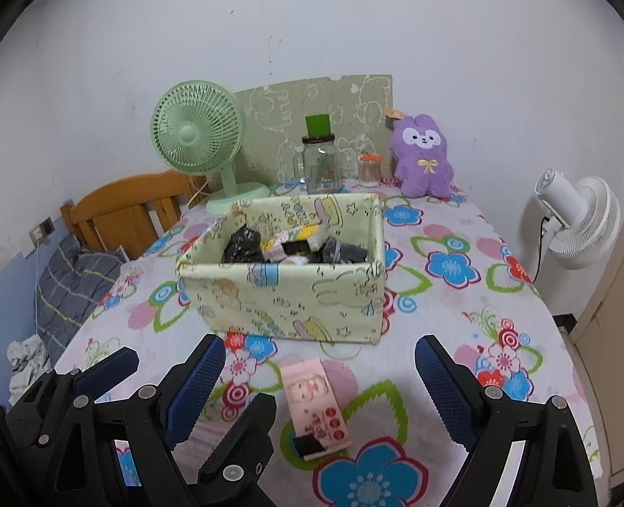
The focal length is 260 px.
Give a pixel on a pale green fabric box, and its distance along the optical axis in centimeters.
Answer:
[284,298], 22.3 centimeters

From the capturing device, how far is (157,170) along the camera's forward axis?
743 millimetres

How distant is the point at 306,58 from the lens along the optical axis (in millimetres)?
522

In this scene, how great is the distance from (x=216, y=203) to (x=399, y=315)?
1.682 ft

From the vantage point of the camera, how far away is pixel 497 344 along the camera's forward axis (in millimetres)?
209

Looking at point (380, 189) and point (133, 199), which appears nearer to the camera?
point (380, 189)

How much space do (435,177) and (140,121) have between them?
894 millimetres

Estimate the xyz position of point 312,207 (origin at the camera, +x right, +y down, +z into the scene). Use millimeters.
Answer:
(1, -60, 333)

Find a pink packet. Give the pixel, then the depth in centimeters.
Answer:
(317, 402), 19.1 centimeters

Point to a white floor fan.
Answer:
(575, 218)

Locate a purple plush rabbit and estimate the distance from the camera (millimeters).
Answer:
(423,155), 502 millimeters

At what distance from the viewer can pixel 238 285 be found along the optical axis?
220 millimetres

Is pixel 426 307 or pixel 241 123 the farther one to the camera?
pixel 241 123

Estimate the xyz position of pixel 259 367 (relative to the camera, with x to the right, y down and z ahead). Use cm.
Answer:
(-5.2, 11.2, 23.7)

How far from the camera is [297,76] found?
0.553 meters

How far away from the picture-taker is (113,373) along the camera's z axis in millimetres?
113

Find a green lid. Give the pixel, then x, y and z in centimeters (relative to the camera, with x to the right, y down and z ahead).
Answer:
[318, 125], at (1.2, -27.1, 50.2)

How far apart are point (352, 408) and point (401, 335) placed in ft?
0.311

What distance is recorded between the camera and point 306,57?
0.521 meters

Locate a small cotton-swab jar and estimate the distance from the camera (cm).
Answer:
(370, 169), 58.5 cm

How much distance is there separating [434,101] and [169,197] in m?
0.840

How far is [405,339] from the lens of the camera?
242 millimetres

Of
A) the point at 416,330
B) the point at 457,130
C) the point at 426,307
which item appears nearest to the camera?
the point at 416,330
